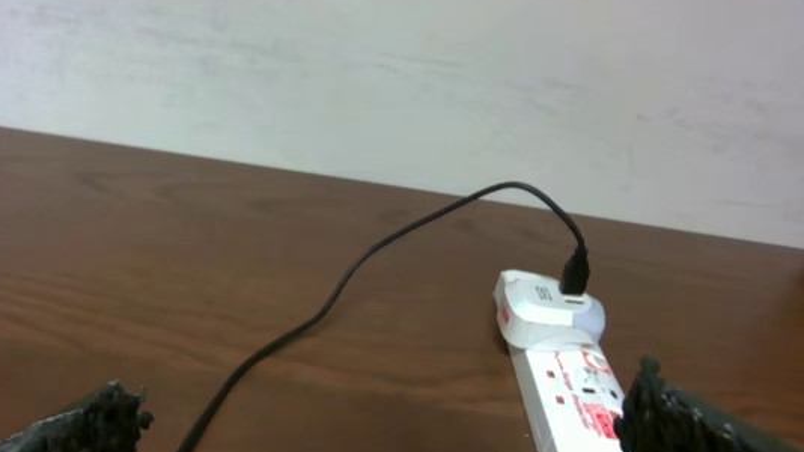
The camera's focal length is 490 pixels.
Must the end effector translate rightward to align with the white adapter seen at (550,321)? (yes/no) yes
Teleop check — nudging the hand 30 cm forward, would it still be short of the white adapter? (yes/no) no
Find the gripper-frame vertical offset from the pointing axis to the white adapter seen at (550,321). down 11.1 cm
